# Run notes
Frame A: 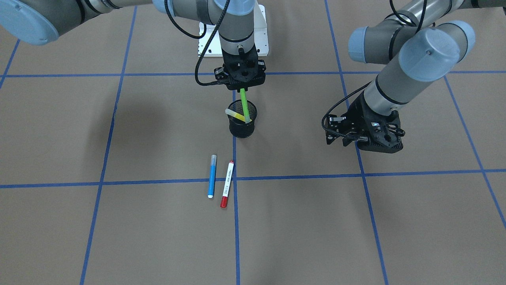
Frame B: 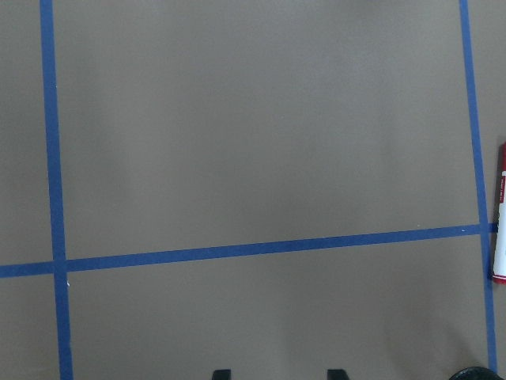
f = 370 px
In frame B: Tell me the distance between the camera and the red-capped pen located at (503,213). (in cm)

~36.6 centimeters.

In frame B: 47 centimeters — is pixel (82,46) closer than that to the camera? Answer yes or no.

Yes.

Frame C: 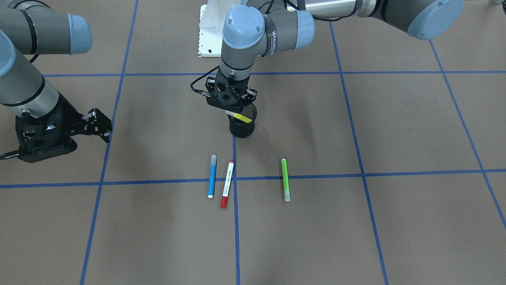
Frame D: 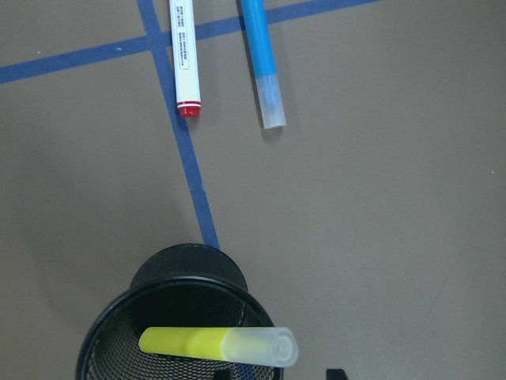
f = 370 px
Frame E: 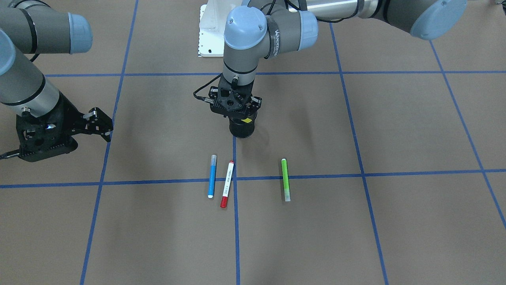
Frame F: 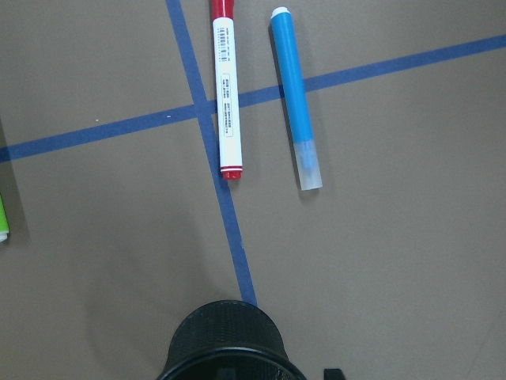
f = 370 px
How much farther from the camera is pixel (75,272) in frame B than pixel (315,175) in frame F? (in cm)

4.3 centimeters.

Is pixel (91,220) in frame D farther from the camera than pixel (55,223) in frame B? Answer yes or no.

No.

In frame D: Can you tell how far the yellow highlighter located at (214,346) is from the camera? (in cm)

~16.0 centimeters.

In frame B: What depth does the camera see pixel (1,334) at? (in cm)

~29.7 centimeters.

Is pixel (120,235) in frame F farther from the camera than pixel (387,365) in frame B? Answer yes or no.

No.

